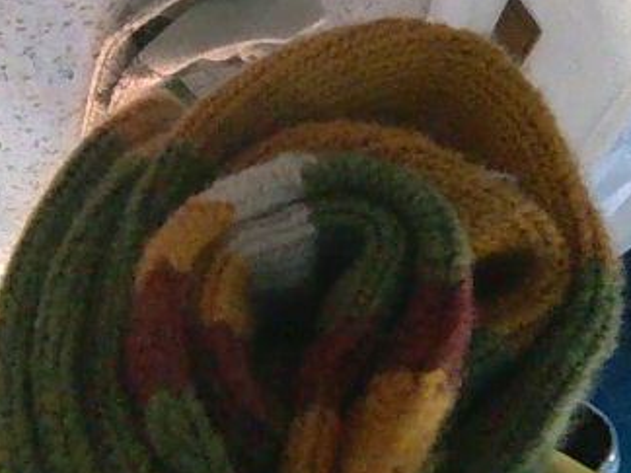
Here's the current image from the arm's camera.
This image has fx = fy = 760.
**Determine whether point column 90, row 4 or point column 279, row 215 is closer to the camera.**
point column 279, row 215

**Report the depth value at point column 263, row 129.**
around 7.3 centimetres

**Depth reading at point column 248, row 353?**
around 6.6 centimetres

**Point column 135, row 421: less than 4 centimetres from camera?**
nope

**Not the pixel distance, the real one: how far is point column 556, row 277 from point column 248, row 353?**
around 2.8 centimetres

**What's the depth of point column 556, row 277 in this frame?**
around 7.1 centimetres

**How far does point column 318, row 168 lie from the point of view of this shot?**
around 6.7 centimetres

**How far apart, point to point, are point column 263, row 129 and point column 90, row 4?**
around 17.5 centimetres

